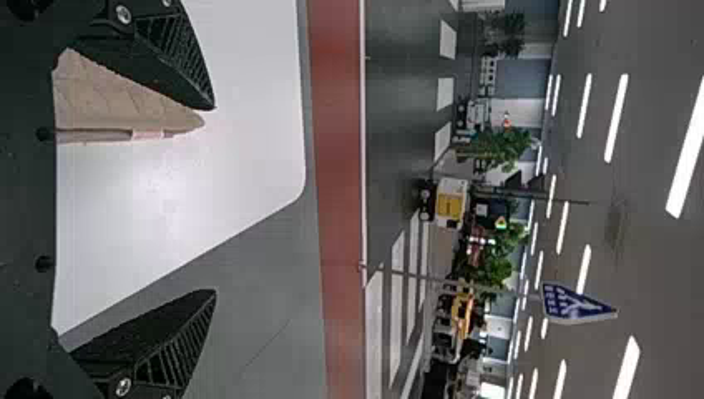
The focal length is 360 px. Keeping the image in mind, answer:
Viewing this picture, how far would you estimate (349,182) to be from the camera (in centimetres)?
301.7

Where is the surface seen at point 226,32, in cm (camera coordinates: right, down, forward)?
(-14.5, -18.4, 39.8)

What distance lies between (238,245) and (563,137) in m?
9.462

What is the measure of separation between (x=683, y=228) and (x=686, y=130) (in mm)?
934

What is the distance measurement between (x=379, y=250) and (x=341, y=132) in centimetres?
167.8

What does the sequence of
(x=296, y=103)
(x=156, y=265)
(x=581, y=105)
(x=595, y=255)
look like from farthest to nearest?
(x=581, y=105) → (x=595, y=255) → (x=296, y=103) → (x=156, y=265)

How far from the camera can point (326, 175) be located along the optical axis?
260.1 centimetres

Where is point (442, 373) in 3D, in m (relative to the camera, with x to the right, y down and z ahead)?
(1.955, 4.024, 8.244)

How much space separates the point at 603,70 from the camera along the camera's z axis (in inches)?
250.18

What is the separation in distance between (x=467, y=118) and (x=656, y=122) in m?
5.136

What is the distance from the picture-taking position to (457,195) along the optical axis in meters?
5.323

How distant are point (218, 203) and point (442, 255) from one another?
8650 mm

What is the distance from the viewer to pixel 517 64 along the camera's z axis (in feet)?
43.279

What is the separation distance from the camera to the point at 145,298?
1225 millimetres

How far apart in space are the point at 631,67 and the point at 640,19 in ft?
2.078

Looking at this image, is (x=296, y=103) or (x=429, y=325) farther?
(x=429, y=325)

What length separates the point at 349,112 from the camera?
2.876 meters

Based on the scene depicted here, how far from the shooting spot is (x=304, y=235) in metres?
2.289

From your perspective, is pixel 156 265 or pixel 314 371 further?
pixel 314 371

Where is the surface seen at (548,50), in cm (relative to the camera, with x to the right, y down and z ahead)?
(676.6, -520.6, 1264.9)

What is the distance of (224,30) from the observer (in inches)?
15.56

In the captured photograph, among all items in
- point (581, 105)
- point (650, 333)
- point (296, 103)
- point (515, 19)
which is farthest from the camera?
point (515, 19)

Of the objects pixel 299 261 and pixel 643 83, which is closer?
pixel 299 261
